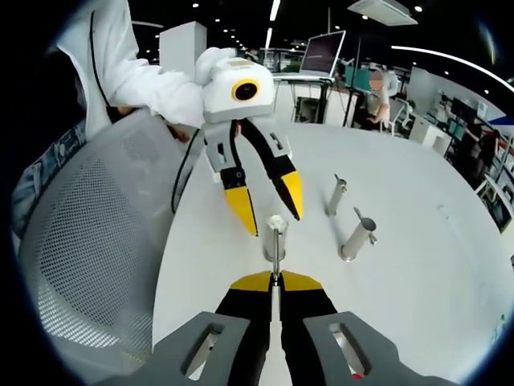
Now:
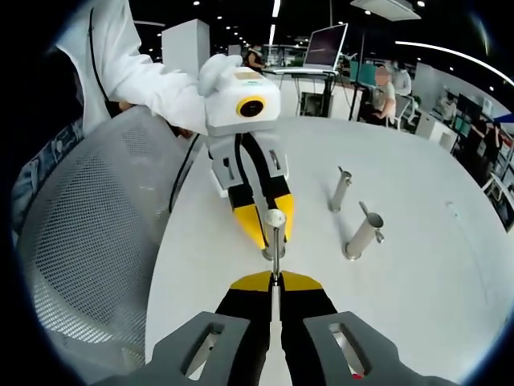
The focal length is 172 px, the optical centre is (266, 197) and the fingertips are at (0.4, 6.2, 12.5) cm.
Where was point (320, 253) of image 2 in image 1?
[318, 255]
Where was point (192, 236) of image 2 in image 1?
[196, 240]
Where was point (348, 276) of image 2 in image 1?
[345, 277]
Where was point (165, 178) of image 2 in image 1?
[166, 183]
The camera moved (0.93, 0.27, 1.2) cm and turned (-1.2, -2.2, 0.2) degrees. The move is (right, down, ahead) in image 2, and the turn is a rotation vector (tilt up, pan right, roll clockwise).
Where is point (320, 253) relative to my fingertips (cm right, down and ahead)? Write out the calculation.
In image 1: (318, 255)
Lens distortion: small
Corrected for the turn = (318, 255) rotated by (1.2, 2.2, -0.2) degrees = (325, 252)
Parallax in x = 325 - 320 = 5 px, too small to triangulate
Depth ≈ 18.5 cm
Right of the camera ≈ 6.3 cm
Down from the camera ≈ 6.6 cm
From the fingertips = (right, down, depth) - fingertips = (6.3, 6.6, 18.5) - (0.4, 6.2, 12.5) = (5.9, 0.4, 6.0) cm
Would closing now pinch that exact spot? no
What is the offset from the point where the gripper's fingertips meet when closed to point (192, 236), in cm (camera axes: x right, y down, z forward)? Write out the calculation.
In image 1: (196, 240)
Lens distortion: small
Corrected for the turn = (196, 240) rotated by (1.2, 2.2, -0.2) degrees = (204, 236)
Parallax in x = 204 - 192 = 12 px
Pixels from centre = 204 - 266 = -62 px
Depth = (focal length · move right - pixels from centre · move ahead) / parallax = (172 · 0.93 - (-62) · 1.2) / 12 = (159.96 - (-74.4)) / 12 = 234.36 / 12 = 19.5 cm
Right of the camera ≈ -9.2 cm
Down from the camera ≈ 4.8 cm
From the fingertips = (right, down, depth) - fingertips = (-9.2, 4.8, 19.5) - (0.4, 6.2, 12.5) = (-9.6, -1.4, 7.0) cm
Would closing now pinch that exact spot? no
